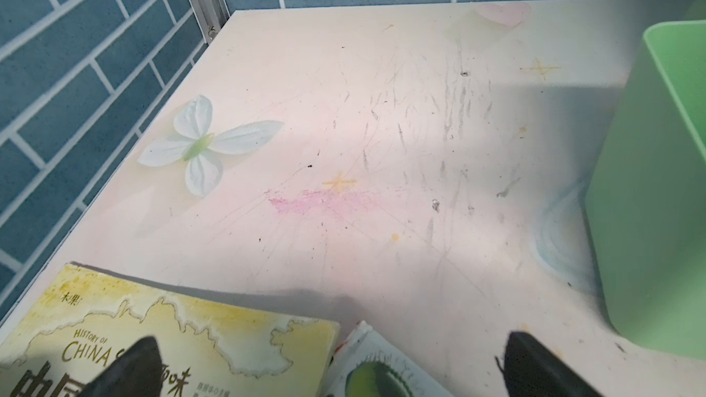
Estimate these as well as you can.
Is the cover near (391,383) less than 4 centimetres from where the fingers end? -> no
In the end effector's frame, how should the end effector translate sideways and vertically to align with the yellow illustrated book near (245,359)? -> left: 4.1 centimetres, down: 7.5 centimetres
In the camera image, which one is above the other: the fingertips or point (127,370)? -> the fingertips
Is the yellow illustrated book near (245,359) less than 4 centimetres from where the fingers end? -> no
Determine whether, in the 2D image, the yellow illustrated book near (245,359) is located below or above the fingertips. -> below
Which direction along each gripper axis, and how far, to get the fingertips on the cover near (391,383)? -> right: 2.8 centimetres, down: 7.2 centimetres, forward: 3.5 centimetres
